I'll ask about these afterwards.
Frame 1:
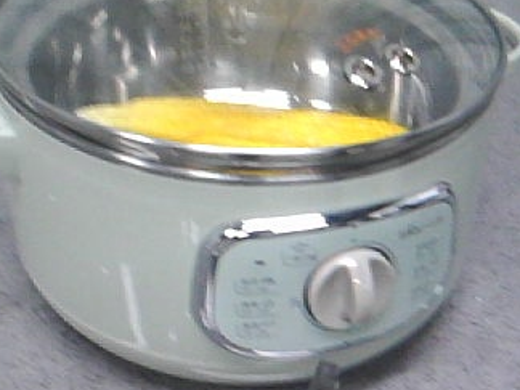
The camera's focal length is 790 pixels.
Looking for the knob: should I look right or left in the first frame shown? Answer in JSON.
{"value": "right"}

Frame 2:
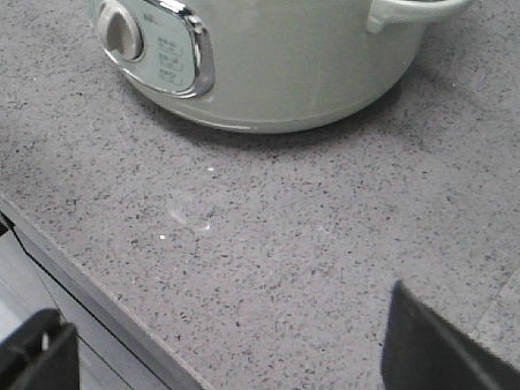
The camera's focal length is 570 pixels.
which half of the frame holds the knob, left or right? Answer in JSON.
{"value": "left"}

